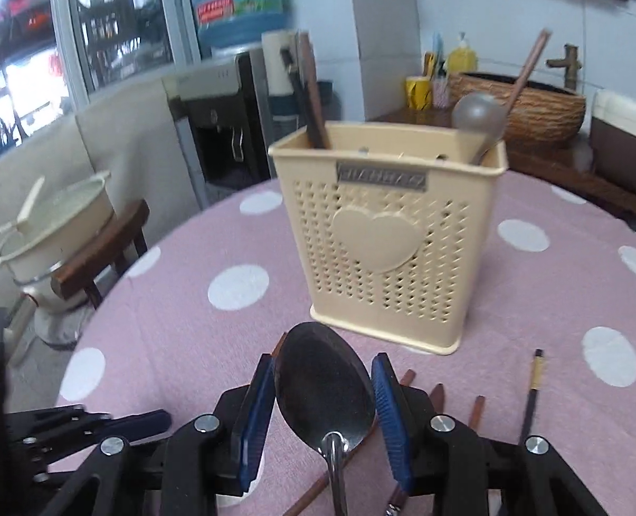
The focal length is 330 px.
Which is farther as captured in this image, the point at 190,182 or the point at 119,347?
the point at 190,182

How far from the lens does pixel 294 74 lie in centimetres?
21.5

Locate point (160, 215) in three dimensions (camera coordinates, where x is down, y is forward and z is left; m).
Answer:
(-0.147, 0.978, 0.520)

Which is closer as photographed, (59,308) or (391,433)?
(391,433)

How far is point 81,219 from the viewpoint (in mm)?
467

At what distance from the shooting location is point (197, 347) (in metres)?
0.275

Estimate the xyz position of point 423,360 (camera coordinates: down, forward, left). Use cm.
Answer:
(7.9, 23.3, -8.1)

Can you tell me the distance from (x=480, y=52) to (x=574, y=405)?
1.100 m

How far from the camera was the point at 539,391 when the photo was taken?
0.188 meters

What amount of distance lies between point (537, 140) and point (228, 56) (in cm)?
75.7

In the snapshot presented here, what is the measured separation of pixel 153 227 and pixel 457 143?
1002mm

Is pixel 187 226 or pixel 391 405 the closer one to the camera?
pixel 391 405

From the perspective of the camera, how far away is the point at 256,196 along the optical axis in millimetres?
512

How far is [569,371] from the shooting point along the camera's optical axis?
0.633ft

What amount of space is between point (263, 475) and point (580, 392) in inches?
9.72

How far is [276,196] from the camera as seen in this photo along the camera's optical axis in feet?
1.648

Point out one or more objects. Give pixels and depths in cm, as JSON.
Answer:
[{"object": "cream perforated utensil holder", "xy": [387, 235], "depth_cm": 19.2}, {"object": "wooden chair", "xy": [102, 250], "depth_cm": 44.0}, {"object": "metal spoon", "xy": [325, 392], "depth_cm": 11.6}, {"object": "cream pot", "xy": [60, 225], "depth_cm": 42.4}]

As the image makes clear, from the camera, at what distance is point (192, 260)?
392mm
